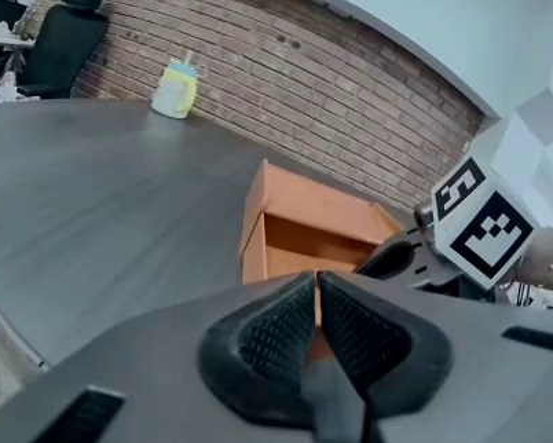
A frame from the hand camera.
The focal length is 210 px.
**Question:** How far is the spot at pixel (392, 278) from where the picture was taken?
**Answer:** 7.0 inches

**Question:** The spot at pixel (163, 281) — depth?
**Answer:** 7.2 inches

**Question:** What's the depth to the box seen at (284, 223)?
**Answer:** 9.6 inches

**Question:** How far are the spot at pixel (211, 43) and the spot at pixel (392, 278) from each other?
**Answer:** 42.0 inches

